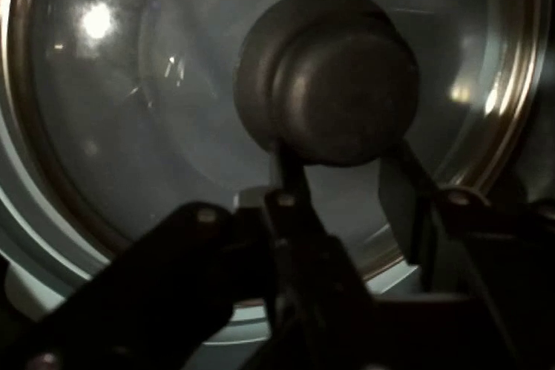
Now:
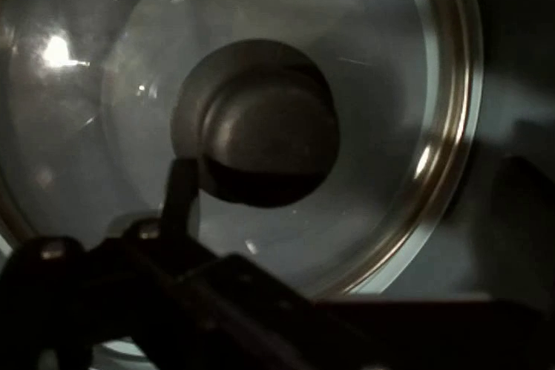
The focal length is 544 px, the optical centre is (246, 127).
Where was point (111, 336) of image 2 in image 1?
on the gripper
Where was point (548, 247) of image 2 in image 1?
on the gripper
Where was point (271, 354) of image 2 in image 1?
on the gripper
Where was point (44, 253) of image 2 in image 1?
on the gripper
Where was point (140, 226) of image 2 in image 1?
on the gripper
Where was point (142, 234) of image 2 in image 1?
on the gripper
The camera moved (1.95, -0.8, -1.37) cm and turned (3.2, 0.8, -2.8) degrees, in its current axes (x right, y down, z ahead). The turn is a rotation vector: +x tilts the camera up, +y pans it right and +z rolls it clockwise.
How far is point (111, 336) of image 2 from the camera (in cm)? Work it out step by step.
Same point in image 1: it moves with the camera, so can't triangulate
Depth by eye ≈ 11.5 cm
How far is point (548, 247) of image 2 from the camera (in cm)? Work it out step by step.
Same point in image 1: it moves with the camera, so can't triangulate
Depth by eye ≈ 13.2 cm
